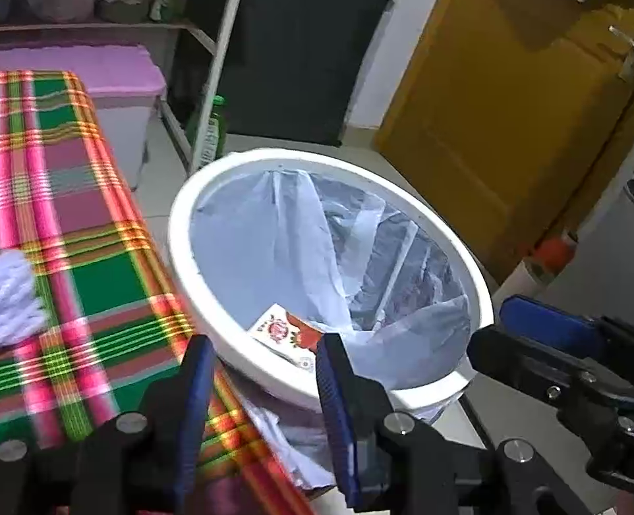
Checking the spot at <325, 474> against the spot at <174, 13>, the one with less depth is the spot at <325, 474>.
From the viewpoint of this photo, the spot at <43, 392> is 14.1 cm away.
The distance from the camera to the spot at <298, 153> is 35.6 cm.
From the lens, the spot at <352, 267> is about 40.6 cm away.
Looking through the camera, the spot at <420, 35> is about 140.7 cm away.
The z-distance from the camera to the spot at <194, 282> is 20.9 cm.
